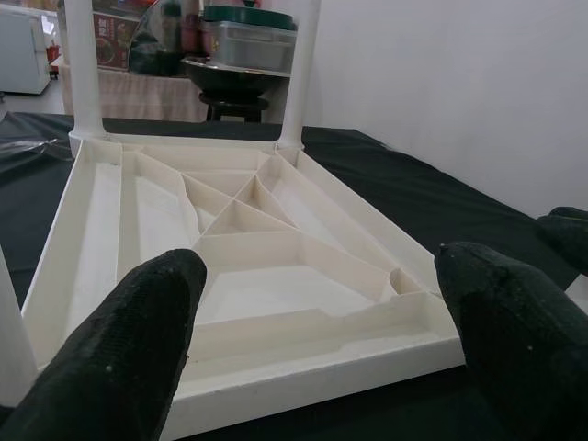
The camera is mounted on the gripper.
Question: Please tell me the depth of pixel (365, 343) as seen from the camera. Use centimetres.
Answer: 26.3 centimetres

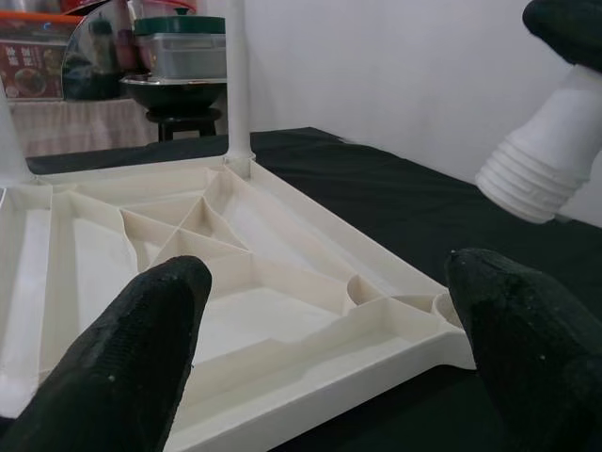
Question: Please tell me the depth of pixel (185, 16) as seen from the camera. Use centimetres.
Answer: 106.1 centimetres

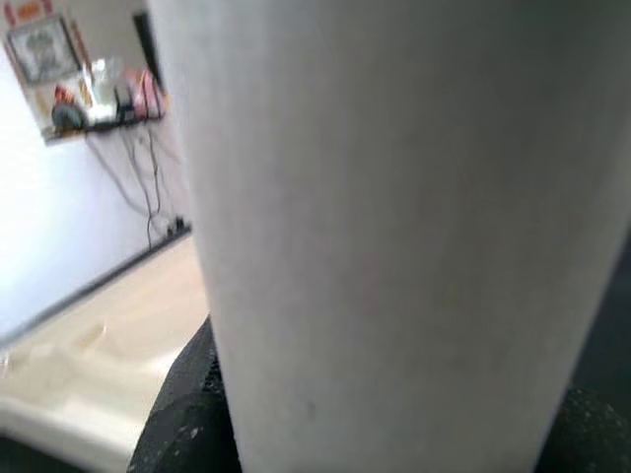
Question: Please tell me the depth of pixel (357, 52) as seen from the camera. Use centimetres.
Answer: 3.9 centimetres

